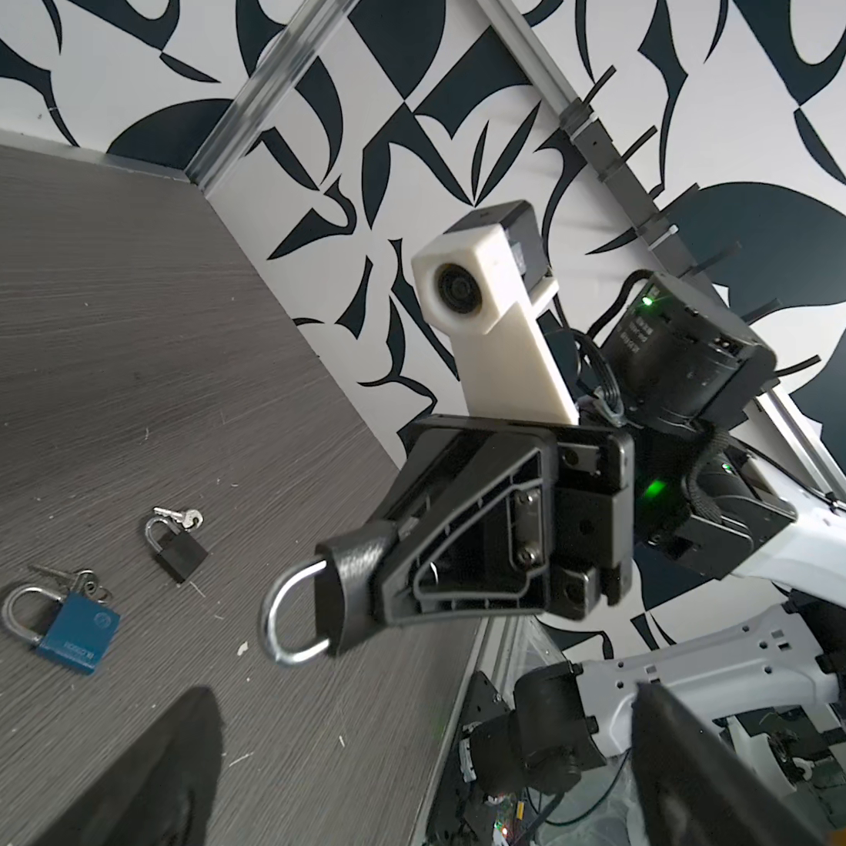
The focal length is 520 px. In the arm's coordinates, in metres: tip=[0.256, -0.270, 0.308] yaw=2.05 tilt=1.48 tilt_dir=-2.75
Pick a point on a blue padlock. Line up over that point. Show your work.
Blue padlock: pixel (75, 640)
Spot straight below the gripper: below the image
Gap right in the image ≈ -0.015 m
Gap up in the image ≈ 0.145 m
Image right, in the arm's axes = (cos(yaw), sin(yaw)) = (cos(2.05), sin(2.05)) = (-0.461, 0.887)
Image up, in the arm's axes = (-sin(yaw), cos(yaw)) = (-0.887, -0.461)
Move = gap right · image right + gap up · image up = -0.015 · (-0.461, 0.887) + 0.145 · (-0.887, -0.461) = (-0.122, -0.080) m
New position = tip + move = (0.256, -0.270) + (-0.122, -0.080) = (0.134, -0.350) m
Length of the move = √((-0.122)² + (-0.080)²) = 0.146 m
Lined up to begin with (within 0.02 m)? 0.146 ≥ 0.02, so no
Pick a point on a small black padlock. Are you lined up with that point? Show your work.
Small black padlock: pixel (178, 553)
Spot straight below the gripper: below the image
Gap right in the image ≈ 0.020 m
Gap up in the image ≈ 0.235 m
Image right, in the arm's axes = (cos(yaw), sin(yaw)) = (cos(2.05), sin(2.05)) = (-0.461, 0.887)
Image up, in the arm's axes = (-sin(yaw), cos(yaw)) = (-0.887, -0.461)
Move = gap right · image right + gap up · image up = 0.020 · (-0.461, 0.887) + 0.235 · (-0.887, -0.461) = (-0.218, -0.091) m
New position = tip + move = (0.256, -0.270) + (-0.218, -0.091) = (0.038, -0.361) m
Length of the move = √((-0.218)² + (-0.091)²) = 0.236 m
Lined up (within 0.02 m)? 0.236 ≥ 0.02, so no
